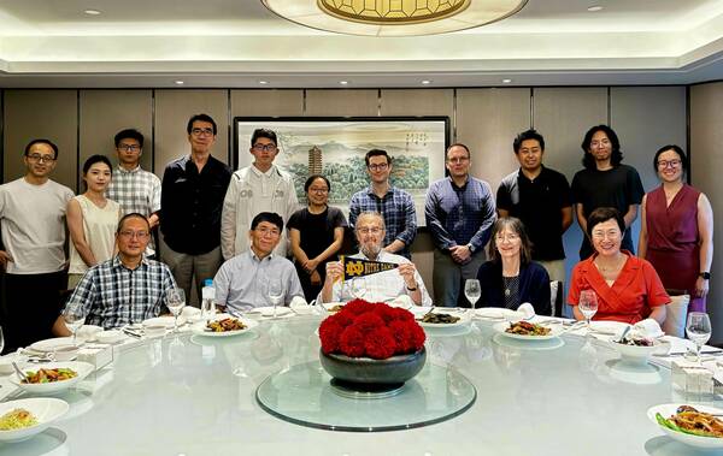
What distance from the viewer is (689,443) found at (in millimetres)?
1248

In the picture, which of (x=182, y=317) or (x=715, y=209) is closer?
(x=182, y=317)

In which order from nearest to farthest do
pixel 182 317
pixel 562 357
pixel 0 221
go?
pixel 562 357 → pixel 182 317 → pixel 0 221

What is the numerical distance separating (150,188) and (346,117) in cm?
189

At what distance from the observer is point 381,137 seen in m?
5.38

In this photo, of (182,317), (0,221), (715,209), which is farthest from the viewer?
(715,209)

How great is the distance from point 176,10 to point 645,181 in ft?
14.5

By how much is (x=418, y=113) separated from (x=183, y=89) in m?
2.23

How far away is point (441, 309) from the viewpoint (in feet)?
9.38

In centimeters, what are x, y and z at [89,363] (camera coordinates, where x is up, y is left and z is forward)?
(-43, 86, 179)

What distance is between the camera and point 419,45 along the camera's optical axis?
481cm

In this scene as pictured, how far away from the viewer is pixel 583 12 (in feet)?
14.3

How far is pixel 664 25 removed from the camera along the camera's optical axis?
471cm

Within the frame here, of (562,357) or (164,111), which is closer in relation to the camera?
(562,357)

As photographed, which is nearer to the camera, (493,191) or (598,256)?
(598,256)

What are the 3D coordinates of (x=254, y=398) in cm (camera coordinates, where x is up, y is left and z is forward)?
(-49, 31, 162)

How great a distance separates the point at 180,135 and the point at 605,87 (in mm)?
4046

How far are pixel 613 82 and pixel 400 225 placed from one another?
2.41m

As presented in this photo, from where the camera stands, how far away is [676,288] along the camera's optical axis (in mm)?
4406

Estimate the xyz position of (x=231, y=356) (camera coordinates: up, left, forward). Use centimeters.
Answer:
(-47, 47, 206)

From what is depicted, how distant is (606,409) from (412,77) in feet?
12.4

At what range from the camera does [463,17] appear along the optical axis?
93.9 inches

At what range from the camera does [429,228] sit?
4.89 m
